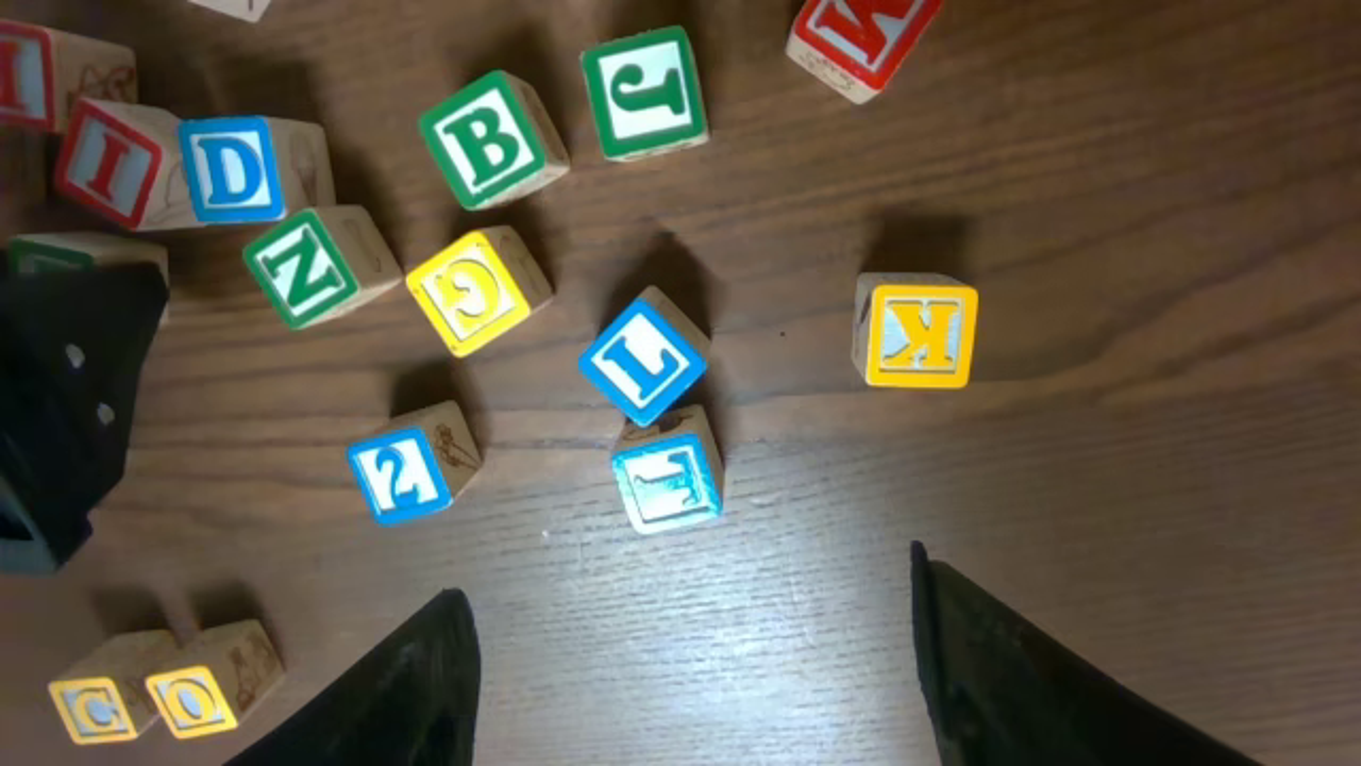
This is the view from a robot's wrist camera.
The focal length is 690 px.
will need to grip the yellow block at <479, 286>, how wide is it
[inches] 1.5
